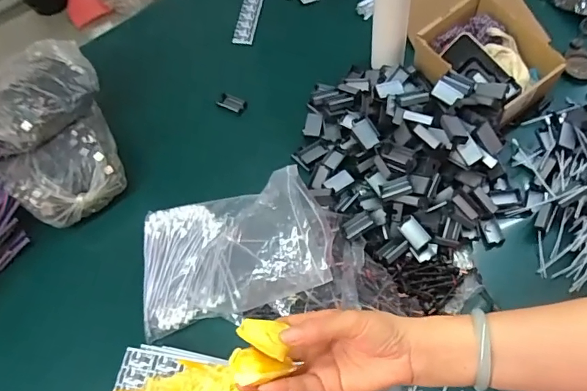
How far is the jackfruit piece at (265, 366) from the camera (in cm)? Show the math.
Endpoints: (233, 376), (295, 364)
True size ≈ 5.2 cm
Size in pixels = sqrt((295 - 233)^2 + (376 - 364)^2) = 63 px
Focal length ≈ 460 px
Depth = focal length * true size / size in pixels = 460 * 5.2 / 63 = 38.0 cm
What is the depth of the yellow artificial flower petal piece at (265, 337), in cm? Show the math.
Endpoints: (237, 328), (287, 352)
True size ≈ 4.4 cm
Size in pixels = sqrt((287 - 237)^2 + (352 - 328)^2) = 55 px
Depth = focal length * true size / size in pixels = 460 * 4.4 / 55 = 36.8 cm
